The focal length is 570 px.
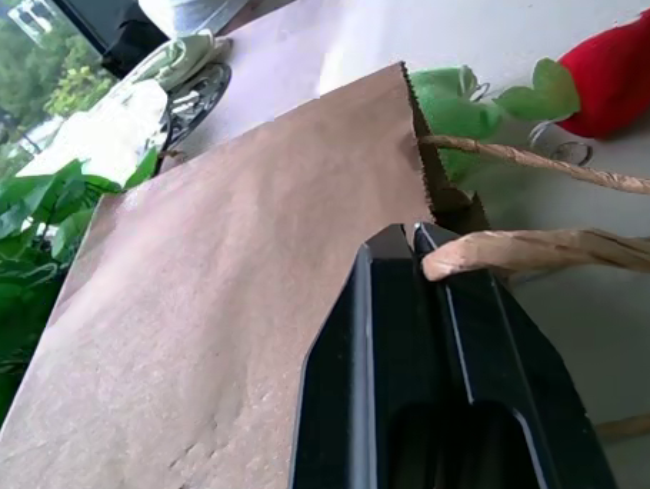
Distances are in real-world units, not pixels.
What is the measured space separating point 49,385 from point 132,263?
50 millimetres

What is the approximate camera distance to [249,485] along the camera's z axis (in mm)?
119

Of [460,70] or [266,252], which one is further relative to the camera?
[460,70]

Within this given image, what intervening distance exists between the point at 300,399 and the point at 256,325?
88mm

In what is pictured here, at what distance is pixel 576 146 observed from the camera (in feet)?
0.797

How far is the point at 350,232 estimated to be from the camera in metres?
0.153

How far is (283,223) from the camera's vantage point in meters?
0.174

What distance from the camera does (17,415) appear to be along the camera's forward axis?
7.41 inches

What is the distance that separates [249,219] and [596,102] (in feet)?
0.519

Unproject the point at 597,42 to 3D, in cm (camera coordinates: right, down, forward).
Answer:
(12.1, -9.0, 23.7)

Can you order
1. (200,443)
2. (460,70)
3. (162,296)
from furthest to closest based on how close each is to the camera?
(460,70) → (162,296) → (200,443)

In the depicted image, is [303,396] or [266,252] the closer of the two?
[303,396]

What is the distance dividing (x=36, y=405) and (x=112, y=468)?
0.057m

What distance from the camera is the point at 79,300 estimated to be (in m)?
0.221

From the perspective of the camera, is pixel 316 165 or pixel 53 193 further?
pixel 53 193

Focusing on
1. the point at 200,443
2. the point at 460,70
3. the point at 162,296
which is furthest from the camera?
the point at 460,70

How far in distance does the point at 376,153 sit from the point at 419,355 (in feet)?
0.384

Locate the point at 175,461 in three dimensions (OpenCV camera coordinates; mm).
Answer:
(-34, 50, 134)

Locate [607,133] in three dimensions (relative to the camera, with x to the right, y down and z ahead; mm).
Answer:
(125, -49, 238)

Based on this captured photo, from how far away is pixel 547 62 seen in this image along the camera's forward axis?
243mm

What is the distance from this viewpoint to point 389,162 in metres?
0.167

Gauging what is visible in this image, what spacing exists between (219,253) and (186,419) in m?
0.059

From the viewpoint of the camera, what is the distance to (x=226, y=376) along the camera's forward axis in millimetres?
143
